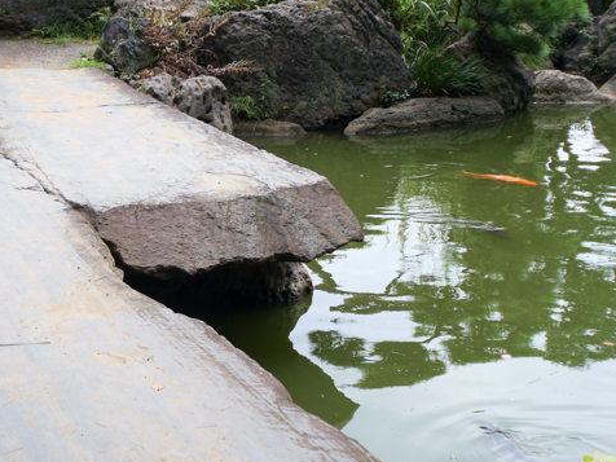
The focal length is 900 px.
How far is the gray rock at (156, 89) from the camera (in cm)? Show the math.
Endpoints: (129, 83), (175, 104)
Physical size ≈ 34.8 cm
Apparent size = sqrt((175 - 129)^2 + (104 - 83)^2) = 51 px
Depth = focal length * physical size / apparent size = 900 * 34.8 / 51 = 614.1 cm
